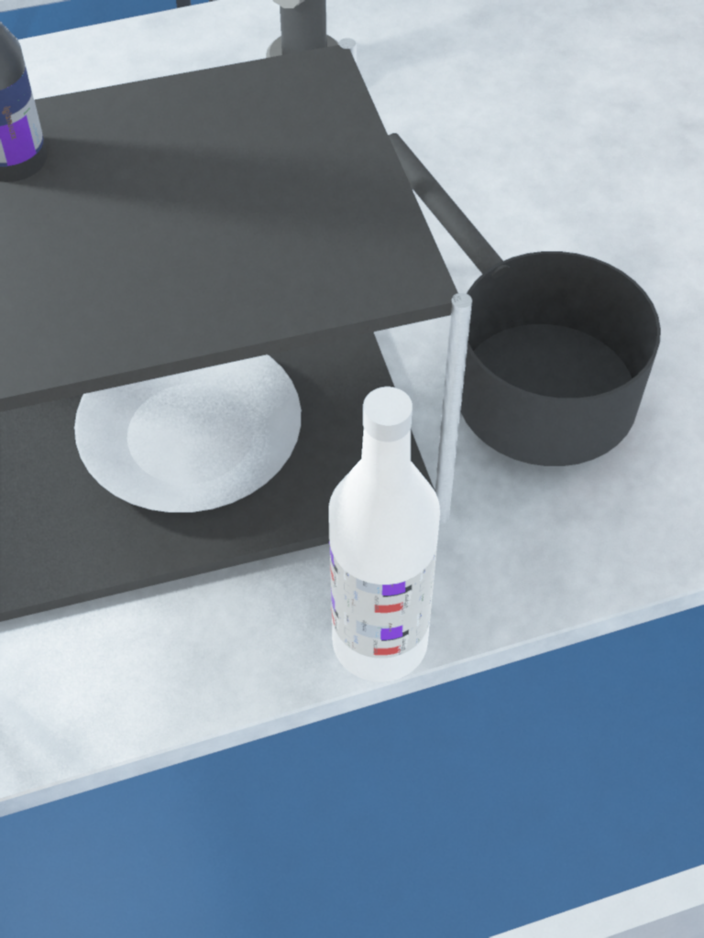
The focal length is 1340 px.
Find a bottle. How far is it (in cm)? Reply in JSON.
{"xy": [383, 549], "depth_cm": 89.2}
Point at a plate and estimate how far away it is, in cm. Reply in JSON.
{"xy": [191, 435], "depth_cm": 116.5}
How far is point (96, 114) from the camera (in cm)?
102.9
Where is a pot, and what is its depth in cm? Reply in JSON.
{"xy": [546, 343], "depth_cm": 124.3}
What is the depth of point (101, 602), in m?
1.09
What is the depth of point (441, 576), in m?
1.10
